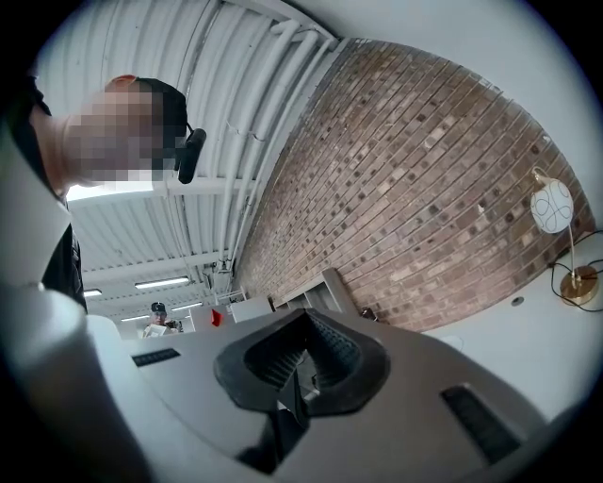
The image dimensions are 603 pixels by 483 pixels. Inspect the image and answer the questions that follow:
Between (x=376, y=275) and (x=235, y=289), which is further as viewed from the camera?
(x=235, y=289)

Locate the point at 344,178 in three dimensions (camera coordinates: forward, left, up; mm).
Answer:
(820, -243, 371)

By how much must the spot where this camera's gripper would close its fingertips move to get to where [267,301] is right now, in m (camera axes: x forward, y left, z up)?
(1.689, 0.495, -0.775)

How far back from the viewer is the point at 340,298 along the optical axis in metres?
0.822

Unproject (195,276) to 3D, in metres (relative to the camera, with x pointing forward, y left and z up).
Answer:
(3.343, 3.024, -1.036)

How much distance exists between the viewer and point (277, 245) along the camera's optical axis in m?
1.553

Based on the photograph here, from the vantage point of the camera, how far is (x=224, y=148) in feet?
4.408

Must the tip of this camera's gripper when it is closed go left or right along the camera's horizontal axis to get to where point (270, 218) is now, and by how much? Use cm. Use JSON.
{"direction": "left", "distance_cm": 37.8}

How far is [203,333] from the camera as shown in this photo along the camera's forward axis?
2.50 inches

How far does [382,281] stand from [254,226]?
1792 millimetres

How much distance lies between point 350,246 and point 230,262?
2.744 m

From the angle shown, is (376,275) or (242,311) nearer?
(376,275)

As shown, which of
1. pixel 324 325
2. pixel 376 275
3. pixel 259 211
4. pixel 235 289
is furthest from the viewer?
pixel 235 289

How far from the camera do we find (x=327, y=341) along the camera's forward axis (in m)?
0.078

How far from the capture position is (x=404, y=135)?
51.3 cm

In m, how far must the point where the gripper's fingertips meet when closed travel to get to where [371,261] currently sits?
0.753

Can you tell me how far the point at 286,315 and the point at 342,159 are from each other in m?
0.933

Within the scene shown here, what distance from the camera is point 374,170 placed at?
0.670 metres

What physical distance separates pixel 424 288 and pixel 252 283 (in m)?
2.470

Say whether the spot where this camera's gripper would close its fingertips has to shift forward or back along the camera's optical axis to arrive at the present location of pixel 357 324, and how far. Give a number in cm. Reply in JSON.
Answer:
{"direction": "back", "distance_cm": 2.8}

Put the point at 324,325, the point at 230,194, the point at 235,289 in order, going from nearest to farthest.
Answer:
the point at 324,325 → the point at 230,194 → the point at 235,289

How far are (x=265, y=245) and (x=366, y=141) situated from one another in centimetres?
155.5

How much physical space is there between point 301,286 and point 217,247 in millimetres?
2431

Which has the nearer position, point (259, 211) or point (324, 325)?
point (324, 325)

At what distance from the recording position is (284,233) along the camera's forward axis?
4.653 feet

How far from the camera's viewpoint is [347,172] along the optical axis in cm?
79.8

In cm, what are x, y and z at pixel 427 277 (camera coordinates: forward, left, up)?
(53.1, -56.7, -17.7)
